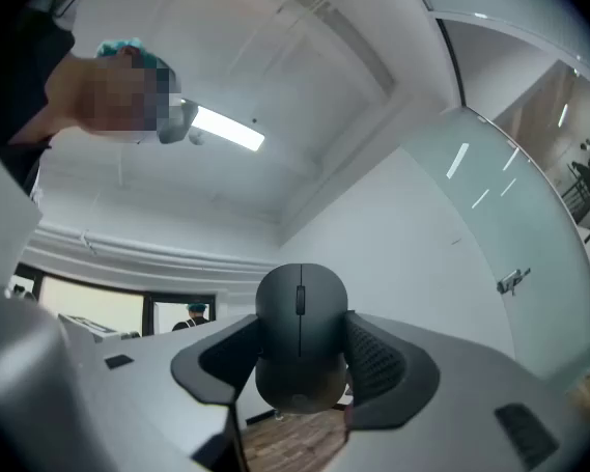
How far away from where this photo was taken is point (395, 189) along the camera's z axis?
1.25 metres

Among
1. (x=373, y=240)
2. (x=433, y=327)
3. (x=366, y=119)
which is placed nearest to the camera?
(x=433, y=327)

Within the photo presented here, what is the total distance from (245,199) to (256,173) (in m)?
0.54

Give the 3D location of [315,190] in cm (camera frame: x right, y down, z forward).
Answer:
(30.3, -67.2, 223.2)

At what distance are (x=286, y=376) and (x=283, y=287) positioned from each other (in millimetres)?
65

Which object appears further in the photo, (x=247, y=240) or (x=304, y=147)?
(x=247, y=240)

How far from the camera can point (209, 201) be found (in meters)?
2.33

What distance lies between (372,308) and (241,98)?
2552mm

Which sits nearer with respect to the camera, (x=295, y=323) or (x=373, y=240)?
(x=295, y=323)

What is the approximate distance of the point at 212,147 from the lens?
1704mm

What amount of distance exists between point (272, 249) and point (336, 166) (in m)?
1.62

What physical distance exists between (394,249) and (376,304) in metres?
0.52

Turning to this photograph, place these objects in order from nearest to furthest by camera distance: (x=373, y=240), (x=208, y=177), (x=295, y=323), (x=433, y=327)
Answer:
(x=295, y=323)
(x=433, y=327)
(x=373, y=240)
(x=208, y=177)

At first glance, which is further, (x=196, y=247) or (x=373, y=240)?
(x=196, y=247)

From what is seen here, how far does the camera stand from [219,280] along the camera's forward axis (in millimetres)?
1870

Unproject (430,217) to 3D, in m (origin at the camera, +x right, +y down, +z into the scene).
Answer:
(1.080, -0.153, 1.001)

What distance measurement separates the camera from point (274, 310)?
0.10m

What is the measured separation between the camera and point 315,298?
9.9cm

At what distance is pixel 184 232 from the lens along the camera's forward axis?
184.4 cm

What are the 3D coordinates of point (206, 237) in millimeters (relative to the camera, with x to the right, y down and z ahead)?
(-1231, 12, 2026)

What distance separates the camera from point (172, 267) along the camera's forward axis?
147.4 cm

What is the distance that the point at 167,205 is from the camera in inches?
72.65

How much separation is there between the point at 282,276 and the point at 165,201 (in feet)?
8.49
